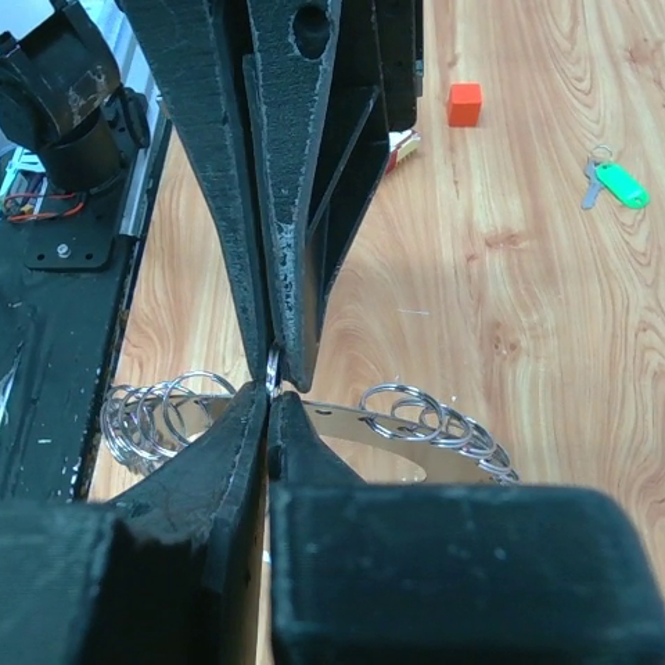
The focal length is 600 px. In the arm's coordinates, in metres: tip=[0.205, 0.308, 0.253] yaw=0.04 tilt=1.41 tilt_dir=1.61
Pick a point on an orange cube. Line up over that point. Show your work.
Orange cube: at (464, 104)
Going straight down, the gripper lands at: (270, 400)
Error right in the picture ≈ 0.141 m
Error up in the picture ≈ 0.359 m
Picture right, in the arm's axes = (cos(yaw), sin(yaw)) = (cos(0.04), sin(0.04)) = (0.999, 0.040)
Picture up, in the arm's axes = (-sin(yaw), cos(yaw)) = (-0.040, 0.999)
Move = error right × picture right + error up × picture up = 0.141 × (0.999, 0.040) + 0.359 × (-0.040, 0.999) = (0.126, 0.364) m
New position = tip + move = (0.205, 0.308) + (0.126, 0.364) = (0.331, 0.672) m
Length of the move = √(0.126² + 0.364²) = 0.385 m
Lined up to begin with (within 0.02 m)? 0.385 ≥ 0.02, so no
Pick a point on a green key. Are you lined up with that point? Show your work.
Green key: at (621, 183)
Going straight down, the gripper lands at: (270, 400)
Error right in the picture ≈ 0.256 m
Error up in the picture ≈ 0.278 m
Picture right, in the arm's axes = (cos(yaw), sin(yaw)) = (cos(0.04), sin(0.04)) = (0.999, 0.040)
Picture up, in the arm's axes = (-sin(yaw), cos(yaw)) = (-0.040, 0.999)
Move = error right × picture right + error up × picture up = 0.256 × (0.999, 0.040) + 0.278 × (-0.040, 0.999) = (0.245, 0.288) m
New position = tip + move = (0.205, 0.308) + (0.245, 0.288) = (0.450, 0.596) m
Length of the move = √(0.245² + 0.288²) = 0.378 m
Lined up (within 0.02 m)? 0.378 ≥ 0.02, so no
